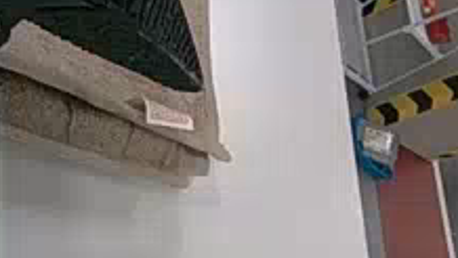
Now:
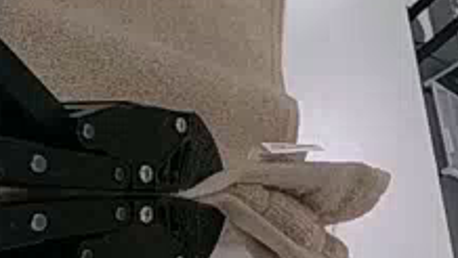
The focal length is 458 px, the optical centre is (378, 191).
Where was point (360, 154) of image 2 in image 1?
out of view
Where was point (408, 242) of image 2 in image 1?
[310, 60]
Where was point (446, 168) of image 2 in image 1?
hidden
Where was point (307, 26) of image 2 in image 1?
out of view
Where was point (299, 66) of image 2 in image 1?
out of view
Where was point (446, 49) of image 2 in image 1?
out of view
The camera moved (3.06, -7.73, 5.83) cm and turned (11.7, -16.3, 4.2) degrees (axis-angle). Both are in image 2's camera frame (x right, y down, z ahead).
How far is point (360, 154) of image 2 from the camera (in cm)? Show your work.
Same point in image 1: out of view, so can't triangulate
Depth by eye ≈ 40.1 cm
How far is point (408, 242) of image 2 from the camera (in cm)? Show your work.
Same point in image 1: (310, 60)
Lens distortion: small
Without the rotation = (310, 60) rotated by (-11.7, 16.3, -4.2) degrees = (436, 158)
Disparity in y = 158 - 242 = -84 px
Pixels from centre = 158 - 191 = -33 px
Depth = (focal length · move down - pixels from centre · move ahead) / disparity = (458 · (-7.73) - (-33) · 5.83) / (-84) = (-3540.34 - (-192.39)) / (-84) = -3347.95 / (-84) = 39.9 cm
